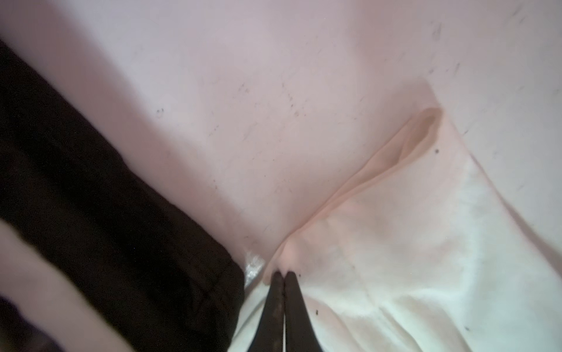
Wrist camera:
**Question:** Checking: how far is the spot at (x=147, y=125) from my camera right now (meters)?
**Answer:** Maybe 0.087 meters.

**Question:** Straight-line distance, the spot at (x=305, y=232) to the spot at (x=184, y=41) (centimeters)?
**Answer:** Around 9.7 centimeters, point to point.

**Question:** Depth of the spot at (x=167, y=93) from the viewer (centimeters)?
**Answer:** 8.5 centimeters or so.

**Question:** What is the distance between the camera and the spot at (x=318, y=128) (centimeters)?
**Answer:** The camera is 9.1 centimeters from the spot at (x=318, y=128).

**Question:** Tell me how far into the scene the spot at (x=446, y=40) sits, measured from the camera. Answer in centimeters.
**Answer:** Approximately 8.8 centimeters.

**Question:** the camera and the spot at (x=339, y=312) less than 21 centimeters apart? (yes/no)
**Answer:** yes

